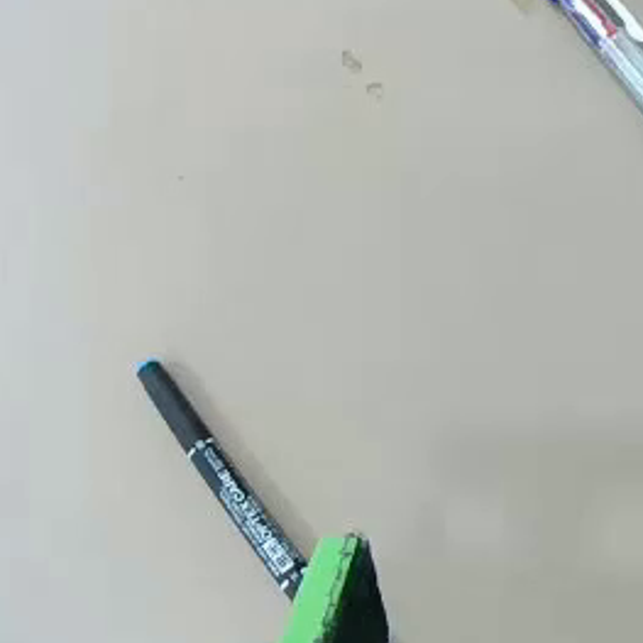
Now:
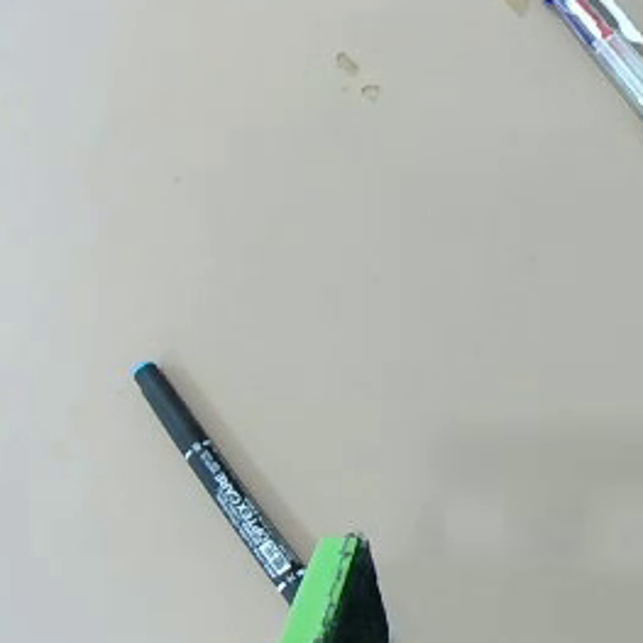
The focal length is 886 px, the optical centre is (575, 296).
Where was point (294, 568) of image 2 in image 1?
[297, 566]
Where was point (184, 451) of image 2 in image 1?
[187, 448]
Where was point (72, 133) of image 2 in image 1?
[75, 130]
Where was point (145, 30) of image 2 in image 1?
[149, 28]
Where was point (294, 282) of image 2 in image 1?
[298, 280]
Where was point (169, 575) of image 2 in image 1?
[171, 574]
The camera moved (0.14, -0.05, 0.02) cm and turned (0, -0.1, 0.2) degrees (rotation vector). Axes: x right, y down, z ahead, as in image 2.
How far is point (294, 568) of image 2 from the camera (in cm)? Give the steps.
Same point in image 1: (297, 566)
Lens distortion: too large to triangulate
Depth by eye ≈ 25.2 cm
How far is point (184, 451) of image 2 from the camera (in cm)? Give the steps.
Same point in image 1: (187, 448)
Lens distortion: too large to triangulate
Depth by eye ≈ 26.1 cm
